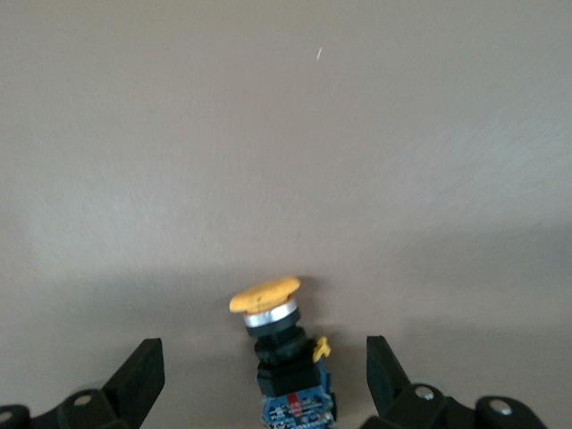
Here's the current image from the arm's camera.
depth of the spot at pixel x=226, y=86
[mm] Reply in plain English. Maybe 196 mm.
Find the depth of the spot at pixel x=198, y=53. [mm] Reply in plain English. Approximately 198 mm.
From this vantage point, how far off is the spot at pixel x=543, y=190 (mm)? Reply in plain English. That's 188 mm.
Length of the straight line joining the spot at pixel x=217, y=223 and the spot at pixel x=46, y=381 (mm)? Reply in plain English. About 135 mm.
